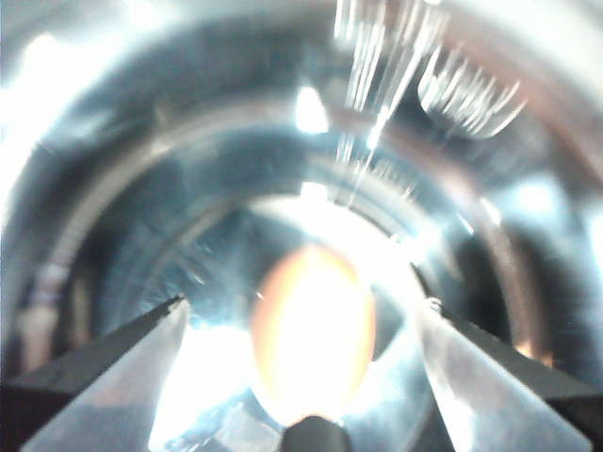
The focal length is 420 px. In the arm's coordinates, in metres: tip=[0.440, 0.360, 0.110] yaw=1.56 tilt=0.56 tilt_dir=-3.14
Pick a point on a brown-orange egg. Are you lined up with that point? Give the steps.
Brown-orange egg: pixel (313, 330)
Spot straight below the gripper: (308, 306)
Gap right in the picture: about 0.002 m
Gap up in the picture: about -0.010 m
Picture right, in the arm's axes = (cos(yaw), sin(yaw)) = (cos(1.56), sin(1.56)) = (0.011, 1.000)
Picture up, in the arm's axes = (-sin(yaw), cos(yaw)) = (-1.000, 0.011)
Move = gap right * picture right + gap up * picture up = 0.002 * (0.011, 1.000) + (-0.010) * (-1.000, 0.011) = (0.010, 0.002) m
Target = tip + move = (0.440, 0.360) + (0.010, 0.002) = (0.450, 0.362) m
Length of the move = sqrt(0.010^2 + 0.002^2) = 0.010 m
Lined up (within 0.02 m)? 0.010 < 0.02, so yes
